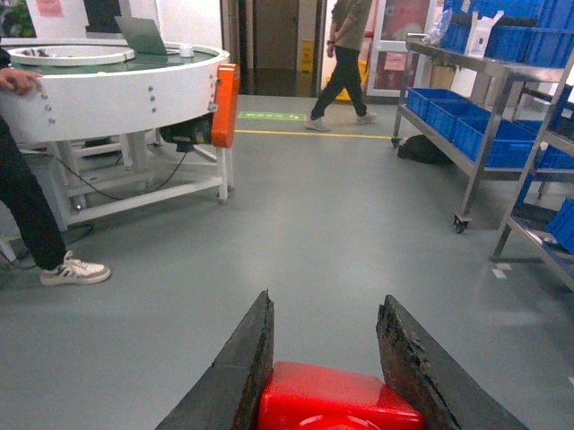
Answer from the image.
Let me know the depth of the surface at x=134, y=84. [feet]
4.9ft
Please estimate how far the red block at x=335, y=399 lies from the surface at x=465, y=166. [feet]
7.3ft
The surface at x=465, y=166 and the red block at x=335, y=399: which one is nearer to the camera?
The red block at x=335, y=399
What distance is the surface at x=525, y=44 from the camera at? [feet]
6.4ft
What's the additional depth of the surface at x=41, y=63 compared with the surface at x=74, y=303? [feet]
0.8ft
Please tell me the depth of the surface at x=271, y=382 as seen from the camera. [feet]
0.3ft
